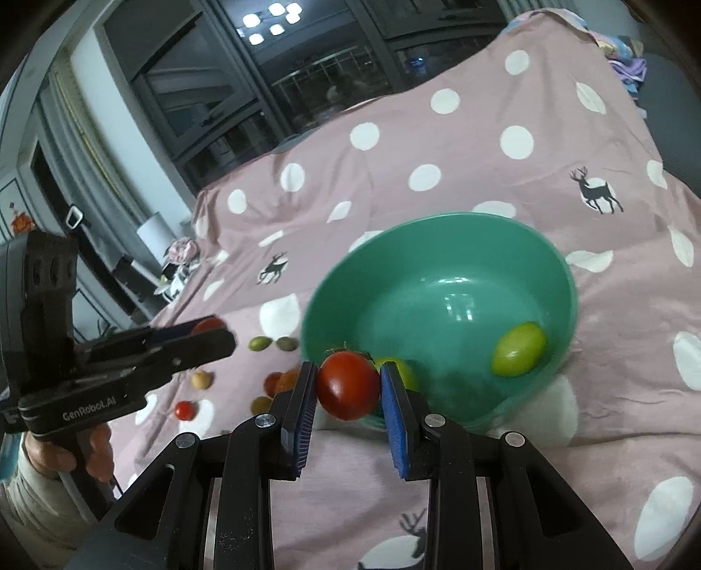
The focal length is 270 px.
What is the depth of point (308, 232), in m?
0.58
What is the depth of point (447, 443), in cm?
6.7
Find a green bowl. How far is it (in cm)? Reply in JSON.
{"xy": [432, 293], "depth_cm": 27.8}
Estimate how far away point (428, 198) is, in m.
0.45
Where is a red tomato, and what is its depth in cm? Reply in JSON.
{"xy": [349, 380], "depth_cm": 10.9}
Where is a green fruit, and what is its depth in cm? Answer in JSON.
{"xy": [519, 351], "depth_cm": 16.5}
